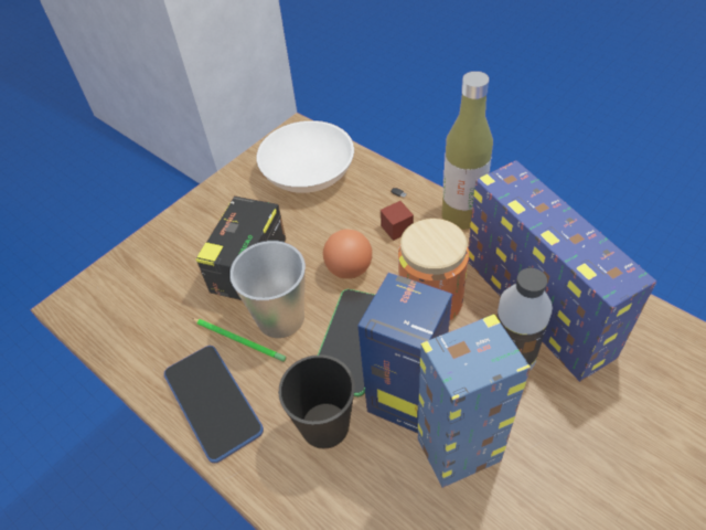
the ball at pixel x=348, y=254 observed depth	81.3 cm
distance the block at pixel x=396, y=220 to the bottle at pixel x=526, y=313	26.9 cm
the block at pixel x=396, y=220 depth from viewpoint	87.7 cm
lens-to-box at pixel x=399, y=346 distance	58.7 cm
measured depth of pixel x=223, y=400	75.0 cm
